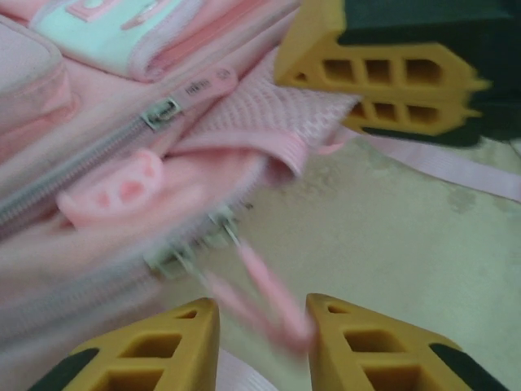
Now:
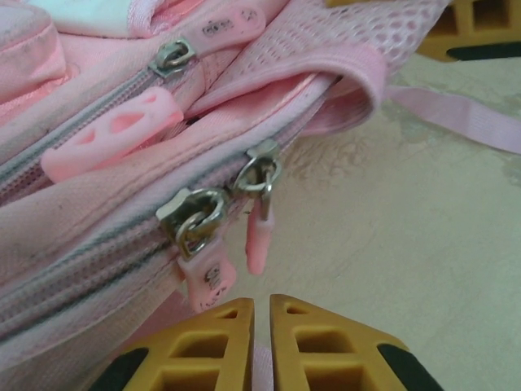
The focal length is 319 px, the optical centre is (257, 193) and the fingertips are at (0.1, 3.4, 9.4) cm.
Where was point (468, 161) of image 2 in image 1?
[420, 189]
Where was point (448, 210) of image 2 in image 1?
[400, 229]
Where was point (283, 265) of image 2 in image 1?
[264, 266]
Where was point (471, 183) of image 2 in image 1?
[421, 208]
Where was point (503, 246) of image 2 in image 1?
[440, 261]
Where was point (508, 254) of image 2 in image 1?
[443, 268]
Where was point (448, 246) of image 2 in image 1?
[397, 259]
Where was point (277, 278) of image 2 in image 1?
[257, 278]
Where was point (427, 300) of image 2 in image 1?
[376, 302]
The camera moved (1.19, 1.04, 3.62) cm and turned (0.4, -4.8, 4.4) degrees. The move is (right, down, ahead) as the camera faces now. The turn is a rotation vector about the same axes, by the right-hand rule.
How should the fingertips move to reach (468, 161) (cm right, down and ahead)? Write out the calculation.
Same point in image 1: (420, 189)
Lens distortion: small
Corrected for the turn = (420, 189) rotated by (-0.4, 4.8, -4.4) degrees = (454, 177)
Disparity in y = 177 − 161 = 16 px
Pixels from centre = 177 − 193 = -16 px
Depth = (focal length × move down − pixels from centre × move ahead) ÷ disparity = (319 × 1.04 − (-16) × 3.62) ÷ 16 = (331.76 − (-57.92)) ÷ 16 = 389.68 ÷ 16 = 24.4 cm
Right of the camera ≈ 16.4 cm
Down from the camera ≈ -2.5 cm
From the fingertips = (right, down, depth) − fingertips = (16.4, -2.5, 24.4) − (0.1, 3.4, 9.4) = (16.3, -5.9, 15.0) cm
If I closed now, would that point be between the fingertips? no
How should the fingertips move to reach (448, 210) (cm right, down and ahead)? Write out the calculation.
Same point in image 1: (400, 229)
Lens distortion: small
Corrected for the turn = (400, 229) rotated by (-0.4, 4.8, -4.4) degrees = (436, 220)
Disparity in x = 436 − 448 = -12 px
Pixels from centre = 436 − 257 = 179 px
Depth = (focal length × move right − pixels from centre × move ahead) ÷ disparity = (319 × 1.19 − 179 × 3.62) ÷ (-12) = (379.61 − 647.98) ÷ (-12) = -268.37 ÷ (-12) = 22.4 cm
Right of the camera = (x − centre x) × depth ÷ focal length = (448 − 257) × 22.4 ÷ 319 = 13.4 cm
Down from the camera = (y − centre y) × depth ÷ focal length = (210 − 193) × 22.4 ÷ 319 = 1.2 cm
From the fingertips = (right, down, depth) − fingertips = (13.4, 1.2, 22.4) − (0.1, 3.4, 9.4) = (13.3, -2.2, 13.0) cm
If I closed now, would that point be between the fingertips? no
